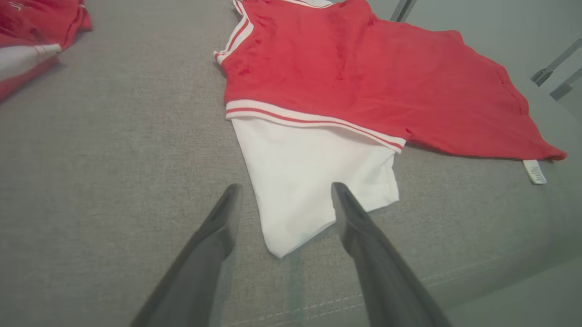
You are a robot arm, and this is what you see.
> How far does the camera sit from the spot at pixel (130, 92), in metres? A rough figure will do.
0.18
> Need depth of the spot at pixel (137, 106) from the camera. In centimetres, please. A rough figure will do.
17
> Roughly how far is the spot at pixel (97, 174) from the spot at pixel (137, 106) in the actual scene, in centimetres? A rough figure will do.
6
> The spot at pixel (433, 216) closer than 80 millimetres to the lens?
no
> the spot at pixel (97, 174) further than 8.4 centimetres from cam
yes
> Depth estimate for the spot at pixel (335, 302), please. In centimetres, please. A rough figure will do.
15
